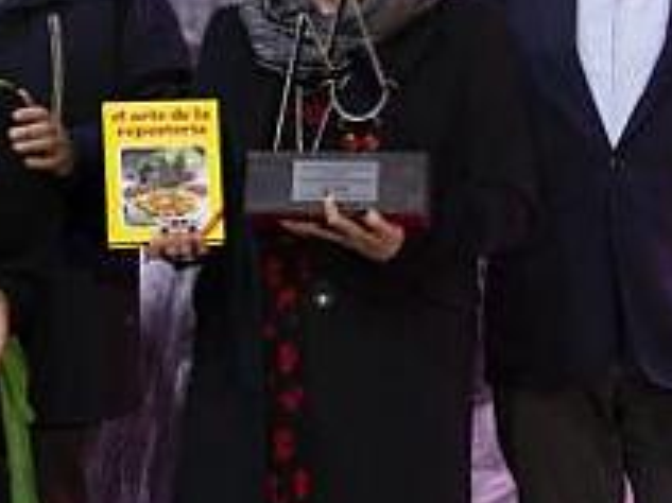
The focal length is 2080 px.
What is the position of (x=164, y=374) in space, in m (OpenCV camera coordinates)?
(-0.34, 0.24, 4.11)

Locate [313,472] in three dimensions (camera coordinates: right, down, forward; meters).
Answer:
(-0.03, 0.31, 2.89)

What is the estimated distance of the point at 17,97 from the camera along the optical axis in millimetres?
2913

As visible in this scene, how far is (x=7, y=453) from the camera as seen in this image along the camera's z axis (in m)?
2.85

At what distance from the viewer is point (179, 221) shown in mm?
2783

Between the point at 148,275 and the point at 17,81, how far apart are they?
0.99 metres

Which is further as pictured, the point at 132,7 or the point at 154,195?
the point at 132,7

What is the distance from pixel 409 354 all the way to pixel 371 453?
148 millimetres

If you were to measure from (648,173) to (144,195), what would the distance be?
2.81ft

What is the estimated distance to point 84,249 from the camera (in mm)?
3126

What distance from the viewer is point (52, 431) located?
3.19m

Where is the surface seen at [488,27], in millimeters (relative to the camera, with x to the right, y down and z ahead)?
(215, -320, 3033)

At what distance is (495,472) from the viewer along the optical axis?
4.18 m

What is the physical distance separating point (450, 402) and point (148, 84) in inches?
28.5

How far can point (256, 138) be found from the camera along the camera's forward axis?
117 inches

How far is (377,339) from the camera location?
2.90 m

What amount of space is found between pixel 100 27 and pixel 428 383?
31.6 inches

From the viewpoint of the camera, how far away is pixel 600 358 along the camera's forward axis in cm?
321

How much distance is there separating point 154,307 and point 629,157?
120 centimetres
